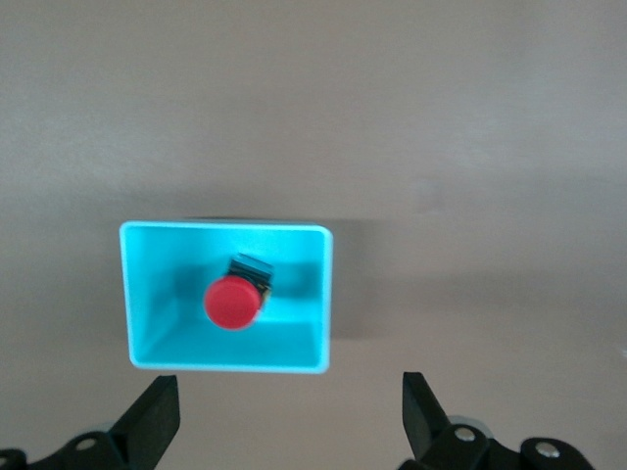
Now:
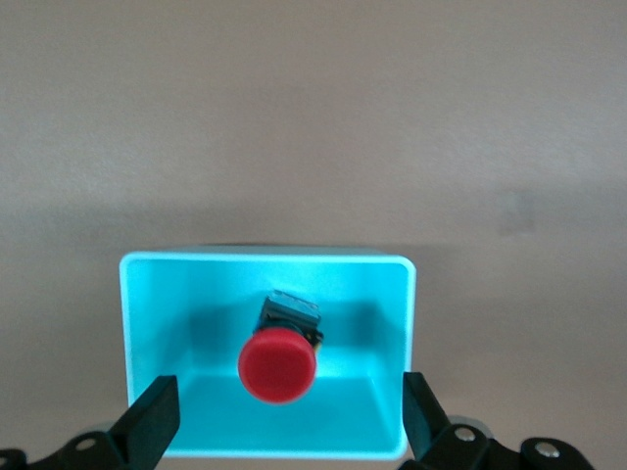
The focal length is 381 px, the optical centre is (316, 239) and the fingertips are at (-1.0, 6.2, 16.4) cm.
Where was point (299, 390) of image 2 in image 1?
[245, 320]
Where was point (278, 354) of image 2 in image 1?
[230, 294]
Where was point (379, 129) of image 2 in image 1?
[321, 129]
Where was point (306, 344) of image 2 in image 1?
[253, 288]
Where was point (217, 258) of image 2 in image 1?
[193, 225]
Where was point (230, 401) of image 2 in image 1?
[204, 334]
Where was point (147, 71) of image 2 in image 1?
[140, 81]
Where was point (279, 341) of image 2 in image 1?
[232, 285]
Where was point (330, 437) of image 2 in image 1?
[273, 358]
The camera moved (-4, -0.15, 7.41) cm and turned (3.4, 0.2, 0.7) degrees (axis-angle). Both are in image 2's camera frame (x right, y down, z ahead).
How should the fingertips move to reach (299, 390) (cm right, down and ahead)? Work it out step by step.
Match in image 1: (245, 320)
Lens distortion: small
With the camera's turn undone = (245, 320) rotated by (-3.4, -0.2, -0.7) degrees = (244, 345)
Shift in x = 244 − 299 = -55 px
Pixels from centre = 244 − 316 = -72 px
Depth = (focal length × move right − pixels from centre × move ahead) / shift = (381 × (-4) − (-72) × 7.41) / (-55) = (-1524 − (-533.52)) / (-55) = -990.48 / (-55) = 18.0 cm
Right of the camera = (x − centre x) × depth / focal length = (299 − 316) × 18.0 / 381 = -0.8 cm
Down from the camera = (y − centre y) × depth / focal length = (390 − 239) × 18.0 / 381 = 7.1 cm
From the fingertips = (right, down, depth) − fingertips = (-0.8, 7.1, 18.0) − (-1.0, 6.2, 16.4) = (0.2, 0.9, 1.6) cm
Would closing now pinch that exact spot? maybe
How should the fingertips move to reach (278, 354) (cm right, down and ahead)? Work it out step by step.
Match in image 1: (230, 294)
Lens distortion: small
With the camera's turn undone = (230, 294) rotated by (-3.4, -0.2, -0.7) degrees = (229, 318)
Shift in x = 229 − 278 = -49 px
Pixels from centre = 229 − 316 = -87 px
Depth = (focal length × move right − pixels from centre × move ahead) / shift = (381 × (-4) − (-87) × 7.41) / (-49) = (-1524 − (-644.67)) / (-49) = -879.33 / (-49) = 17.9 cm
Right of the camera = (x − centre x) × depth / focal length = (278 − 316) × 17.9 / 381 = -1.8 cm
Down from the camera = (y − centre y) × depth / focal length = (354 − 239) × 17.9 / 381 = 5.4 cm
From the fingertips = (right, down, depth) − fingertips = (-1.8, 5.4, 17.9) − (-1.0, 6.2, 16.4) = (-0.8, -0.8, 1.5) cm
Would closing now pinch that exact spot? no
